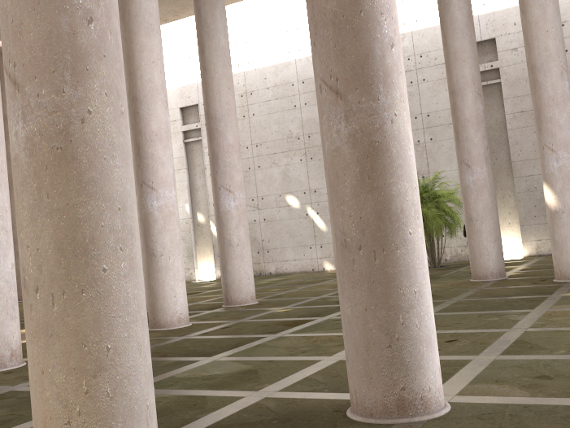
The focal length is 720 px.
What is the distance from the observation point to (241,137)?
1141 inches

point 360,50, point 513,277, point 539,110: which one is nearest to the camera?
point 360,50

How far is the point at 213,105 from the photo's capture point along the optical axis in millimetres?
17433

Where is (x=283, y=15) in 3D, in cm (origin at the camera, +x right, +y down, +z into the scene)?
(-6, -778, 2795)

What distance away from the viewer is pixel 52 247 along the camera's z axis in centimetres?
443

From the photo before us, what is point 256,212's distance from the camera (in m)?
28.8

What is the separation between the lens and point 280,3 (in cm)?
2822

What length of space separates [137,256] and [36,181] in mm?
813

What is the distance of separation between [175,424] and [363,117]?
3.24 metres

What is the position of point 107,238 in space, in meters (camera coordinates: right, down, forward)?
(-1.12, 0.16, 4.52)

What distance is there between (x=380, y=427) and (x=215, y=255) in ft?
79.1

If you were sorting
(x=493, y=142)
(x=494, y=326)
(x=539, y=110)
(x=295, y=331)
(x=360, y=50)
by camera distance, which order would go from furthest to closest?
(x=493, y=142) > (x=539, y=110) > (x=295, y=331) > (x=494, y=326) > (x=360, y=50)

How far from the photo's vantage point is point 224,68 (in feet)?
57.4

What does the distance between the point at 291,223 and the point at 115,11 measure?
76.6ft

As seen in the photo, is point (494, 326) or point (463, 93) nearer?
point (494, 326)

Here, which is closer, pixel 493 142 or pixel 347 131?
pixel 347 131

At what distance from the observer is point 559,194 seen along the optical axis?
15407 millimetres

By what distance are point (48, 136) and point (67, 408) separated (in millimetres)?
1679

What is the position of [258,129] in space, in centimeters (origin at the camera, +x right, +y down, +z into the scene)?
(-104, -335, 2860)

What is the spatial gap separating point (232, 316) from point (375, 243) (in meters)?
9.56

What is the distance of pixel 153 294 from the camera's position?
1408 centimetres

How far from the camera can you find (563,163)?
1536cm

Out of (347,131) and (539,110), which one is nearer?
(347,131)
